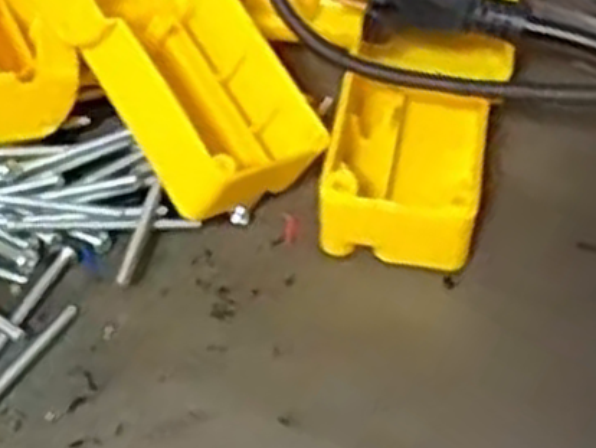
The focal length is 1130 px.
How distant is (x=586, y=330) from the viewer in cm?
32.1

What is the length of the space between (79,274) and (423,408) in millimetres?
104

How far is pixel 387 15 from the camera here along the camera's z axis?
345mm

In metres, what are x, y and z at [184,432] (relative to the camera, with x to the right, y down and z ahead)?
(-0.030, 0.055, 0.294)

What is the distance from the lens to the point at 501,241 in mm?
333

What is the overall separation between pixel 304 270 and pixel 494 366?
0.059 m

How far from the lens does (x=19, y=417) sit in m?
0.295

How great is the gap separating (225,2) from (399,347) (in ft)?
0.380

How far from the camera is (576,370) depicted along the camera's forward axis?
315 mm

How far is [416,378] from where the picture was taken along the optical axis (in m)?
0.308

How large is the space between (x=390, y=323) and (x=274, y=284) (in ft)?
0.114

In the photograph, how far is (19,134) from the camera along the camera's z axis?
0.337m

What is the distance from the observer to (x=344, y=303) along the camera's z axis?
0.323 metres

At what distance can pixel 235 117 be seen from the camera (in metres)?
0.340

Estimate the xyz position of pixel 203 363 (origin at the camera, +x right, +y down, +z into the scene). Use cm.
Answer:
(-2.6, 3.8, 30.8)

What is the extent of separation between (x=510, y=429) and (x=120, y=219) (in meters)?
0.123

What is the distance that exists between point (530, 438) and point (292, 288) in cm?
7.7

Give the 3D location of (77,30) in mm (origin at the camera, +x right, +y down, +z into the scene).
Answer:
(-64, -56, 324)
